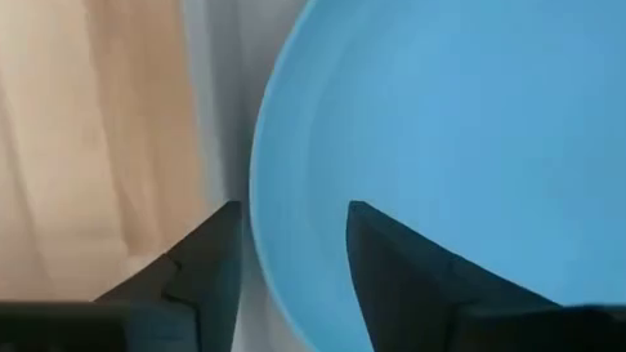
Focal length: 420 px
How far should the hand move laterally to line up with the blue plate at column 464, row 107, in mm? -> 81 millimeters to the right
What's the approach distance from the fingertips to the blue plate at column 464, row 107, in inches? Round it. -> 3 inches
